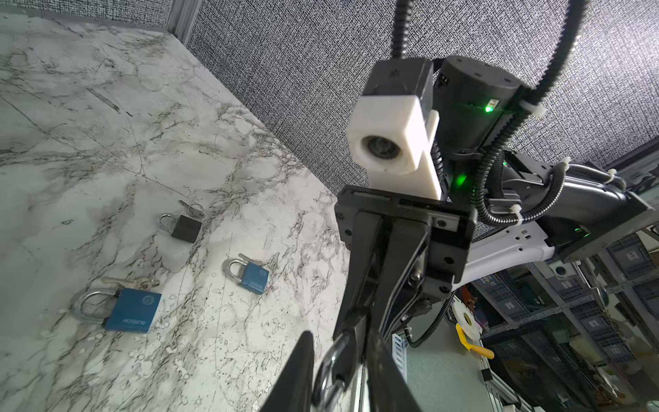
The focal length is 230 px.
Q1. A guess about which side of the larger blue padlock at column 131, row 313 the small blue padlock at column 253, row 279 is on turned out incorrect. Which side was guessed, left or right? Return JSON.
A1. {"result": "left"}

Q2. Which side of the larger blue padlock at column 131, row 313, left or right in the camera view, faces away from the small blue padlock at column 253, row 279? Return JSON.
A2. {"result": "left"}

